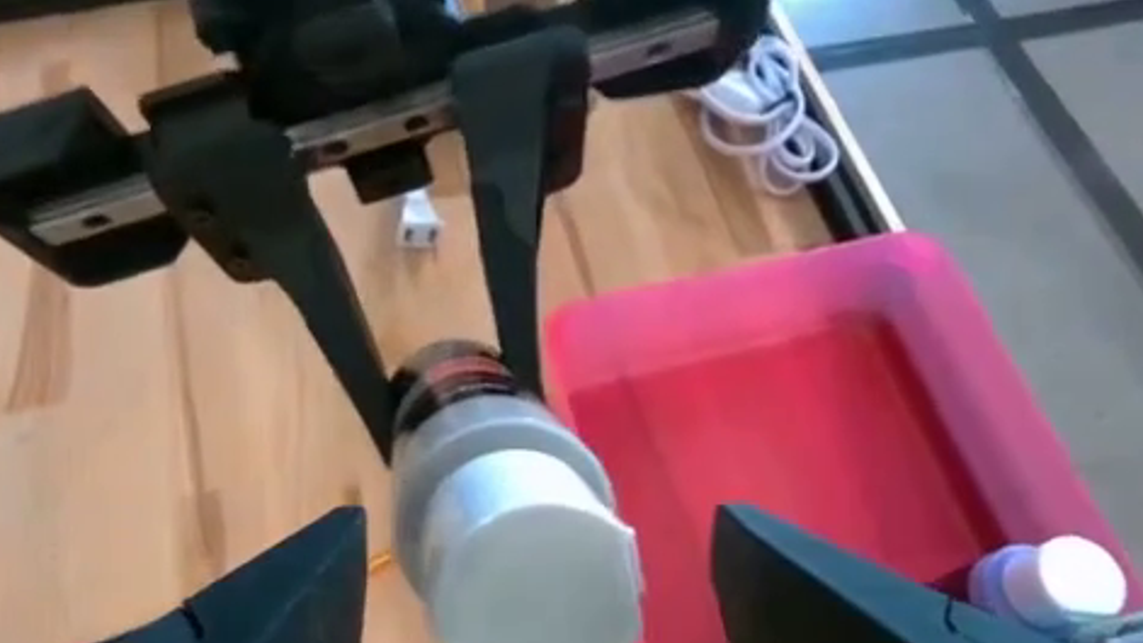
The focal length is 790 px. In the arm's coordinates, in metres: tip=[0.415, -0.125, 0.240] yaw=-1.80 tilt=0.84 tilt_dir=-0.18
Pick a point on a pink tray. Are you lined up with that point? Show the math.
Pink tray: pixel (780, 394)
Where the gripper would land if lowered vertically: (559, 544)
Gap right in the image ≈ 0.124 m
Gap up in the image ≈ 0.152 m
Image right, in the arm's axes = (cos(yaw), sin(yaw)) = (cos(-1.80), sin(-1.80)) = (-0.227, -0.974)
Image up, in the arm's axes = (-sin(yaw), cos(yaw)) = (0.974, -0.227)
Move = gap right * image right + gap up * image up = 0.124 * (-0.227, -0.974) + 0.152 * (0.974, -0.227) = (0.120, -0.155) m
Target = tip + move = (0.415, -0.125) + (0.120, -0.155) = (0.535, -0.280) m
Distance to move = sqrt(0.120^2 + (-0.155)^2) = 0.196 m
Lined up (within 0.02 m)? 0.196 >= 0.02, so no
